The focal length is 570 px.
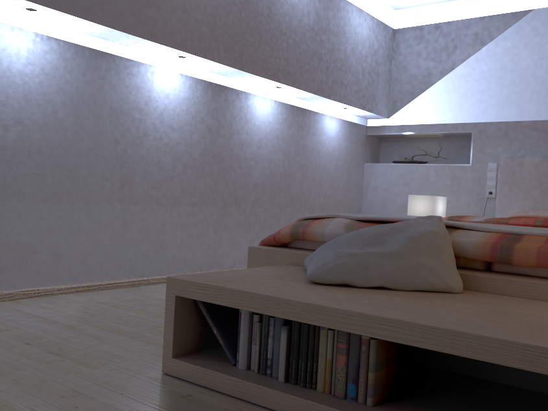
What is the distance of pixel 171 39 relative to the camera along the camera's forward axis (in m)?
3.23

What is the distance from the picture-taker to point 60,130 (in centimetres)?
296

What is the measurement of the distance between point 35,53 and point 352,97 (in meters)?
2.70

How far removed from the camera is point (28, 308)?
2.62 metres

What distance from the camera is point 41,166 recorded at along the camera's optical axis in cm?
289

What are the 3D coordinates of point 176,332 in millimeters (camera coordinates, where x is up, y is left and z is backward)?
(-394, 301, -1780)

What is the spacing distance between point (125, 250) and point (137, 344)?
1.28m

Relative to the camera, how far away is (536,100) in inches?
181

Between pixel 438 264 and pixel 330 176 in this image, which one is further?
pixel 330 176

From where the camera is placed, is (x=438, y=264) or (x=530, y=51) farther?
(x=530, y=51)

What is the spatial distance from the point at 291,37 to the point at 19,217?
2.26m

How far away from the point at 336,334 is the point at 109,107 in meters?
2.18

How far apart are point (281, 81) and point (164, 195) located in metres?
1.20

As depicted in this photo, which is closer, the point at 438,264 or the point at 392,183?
the point at 438,264

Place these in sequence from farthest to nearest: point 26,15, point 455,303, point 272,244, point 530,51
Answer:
point 530,51, point 26,15, point 272,244, point 455,303

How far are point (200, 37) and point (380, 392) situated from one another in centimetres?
253

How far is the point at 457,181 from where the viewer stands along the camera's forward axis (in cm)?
496

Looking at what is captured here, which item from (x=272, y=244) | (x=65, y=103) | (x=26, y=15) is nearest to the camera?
(x=272, y=244)

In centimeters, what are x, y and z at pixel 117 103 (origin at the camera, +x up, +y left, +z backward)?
(57, 88, -323)

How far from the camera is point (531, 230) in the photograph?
2.04 meters

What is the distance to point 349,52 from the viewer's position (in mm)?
4751

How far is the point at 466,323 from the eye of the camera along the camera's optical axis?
131 cm

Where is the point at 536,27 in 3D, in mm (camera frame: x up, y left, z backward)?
(1427, -2108, -4601)
